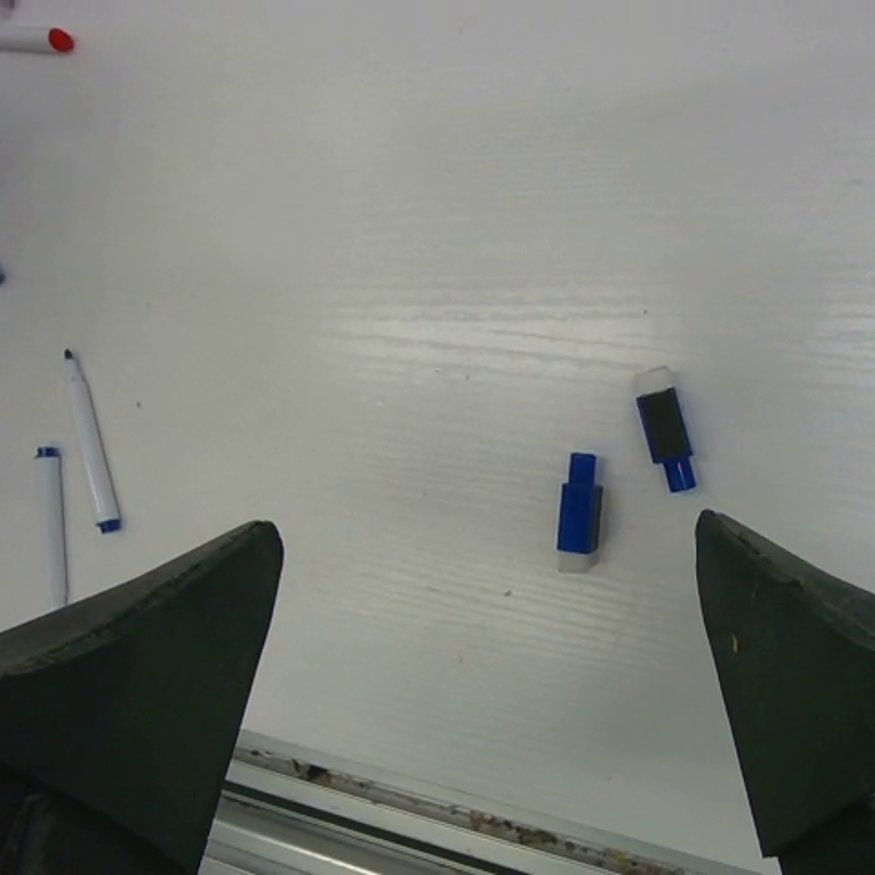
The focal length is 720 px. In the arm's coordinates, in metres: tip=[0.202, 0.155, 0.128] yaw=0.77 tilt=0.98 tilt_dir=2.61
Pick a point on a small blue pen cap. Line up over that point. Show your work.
Small blue pen cap: at (582, 500)
Spot straight below the gripper: (602, 515)
Error right in the image ≈ -0.005 m
Error up in the image ≈ 0.005 m
Image right, in the arm's axes = (cos(yaw), sin(yaw)) = (cos(0.77), sin(0.77)) = (0.718, 0.696)
Image up, in the arm's axes = (-sin(yaw), cos(yaw)) = (-0.696, 0.718)
Move = error right × image right + error up × image up = -0.005 × (0.718, 0.696) + 0.005 × (-0.696, 0.718) = (-0.007, 0.000) m
Target = tip + move = (0.202, 0.155) + (-0.007, 0.000) = (0.195, 0.155) m
Length of the move = √((-0.007)² + 0.000²) = 0.007 m
Lined up already (within 0.02 m)? 0.007 < 0.02, so yes
